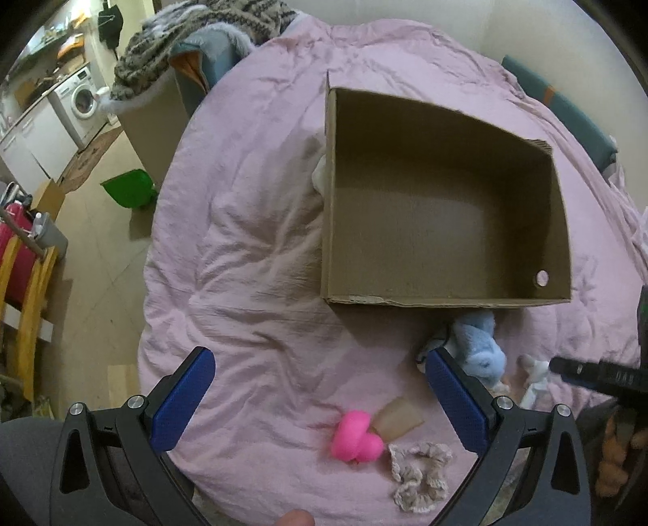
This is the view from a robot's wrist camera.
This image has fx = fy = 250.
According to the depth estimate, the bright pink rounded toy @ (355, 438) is 0.16 meters from the camera.
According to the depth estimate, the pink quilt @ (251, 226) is 0.29 meters from the camera.
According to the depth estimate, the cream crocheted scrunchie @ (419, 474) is 0.15 meters from the camera.
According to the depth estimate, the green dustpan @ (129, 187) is 0.77 meters from the camera.
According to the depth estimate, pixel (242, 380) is 0.21 meters from the camera.
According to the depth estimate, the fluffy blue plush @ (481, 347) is 0.17 meters from the camera.
